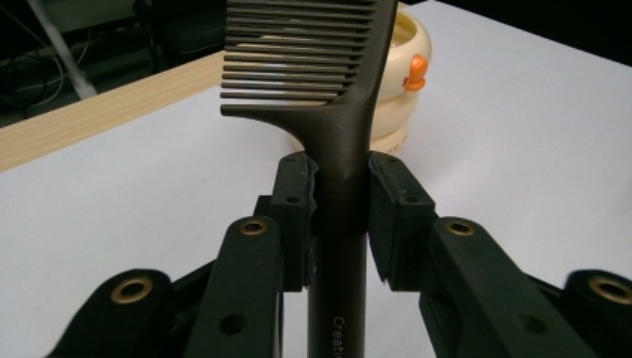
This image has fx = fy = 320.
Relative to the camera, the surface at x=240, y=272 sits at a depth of 2.4 inches.
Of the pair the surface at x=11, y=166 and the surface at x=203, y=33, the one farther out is the surface at x=203, y=33.
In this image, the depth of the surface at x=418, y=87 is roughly 8.1 inches.
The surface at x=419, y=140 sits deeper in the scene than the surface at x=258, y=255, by 8.8 inches.
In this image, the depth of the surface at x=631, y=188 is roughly 10.2 inches.
